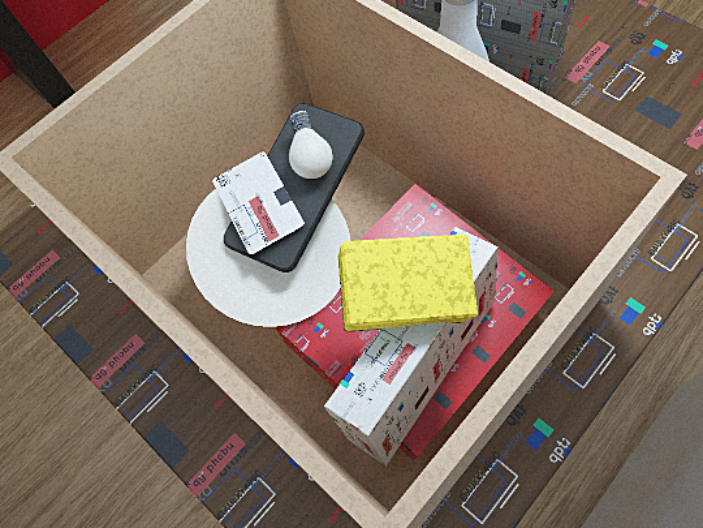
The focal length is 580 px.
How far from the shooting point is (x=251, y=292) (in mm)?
521

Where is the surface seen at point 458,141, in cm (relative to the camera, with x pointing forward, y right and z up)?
(52.4, 9.7, 11.0)

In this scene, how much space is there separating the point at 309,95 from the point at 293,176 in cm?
19.2

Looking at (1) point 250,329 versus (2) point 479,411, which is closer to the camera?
(2) point 479,411

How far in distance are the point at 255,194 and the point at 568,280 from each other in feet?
1.023

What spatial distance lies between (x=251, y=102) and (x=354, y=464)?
0.376 meters

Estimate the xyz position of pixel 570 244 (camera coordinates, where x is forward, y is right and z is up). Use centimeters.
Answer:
(51.5, 19.7, 1.8)

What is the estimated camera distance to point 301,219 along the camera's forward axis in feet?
1.658

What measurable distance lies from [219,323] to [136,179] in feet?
0.539

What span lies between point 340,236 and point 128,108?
0.690 ft

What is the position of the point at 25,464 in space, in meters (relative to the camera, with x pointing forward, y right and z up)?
(1.538, -0.842, -0.518)

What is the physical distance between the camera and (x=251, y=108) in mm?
620

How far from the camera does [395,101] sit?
554mm

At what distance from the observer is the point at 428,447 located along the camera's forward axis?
531 mm

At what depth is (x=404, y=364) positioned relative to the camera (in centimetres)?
39.9

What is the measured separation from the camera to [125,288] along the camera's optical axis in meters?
0.392

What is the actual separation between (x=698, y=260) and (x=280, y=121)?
18.46 inches

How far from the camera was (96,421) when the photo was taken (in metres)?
1.563

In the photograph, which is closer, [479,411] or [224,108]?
[479,411]

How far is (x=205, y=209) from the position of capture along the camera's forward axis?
20.70 inches
